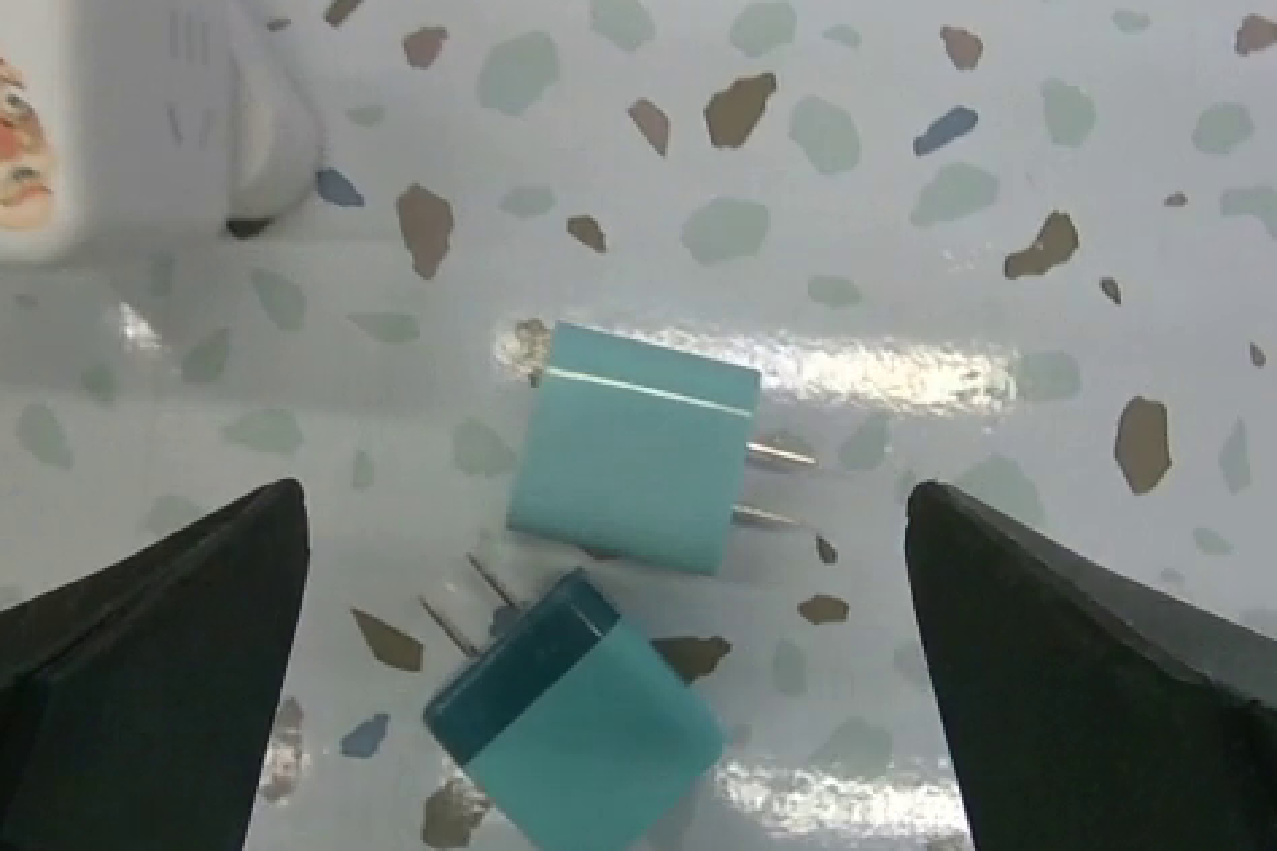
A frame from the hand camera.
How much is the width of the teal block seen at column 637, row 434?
0.041 m
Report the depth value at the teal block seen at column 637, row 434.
0.202 m
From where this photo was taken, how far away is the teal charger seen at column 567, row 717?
0.197 m
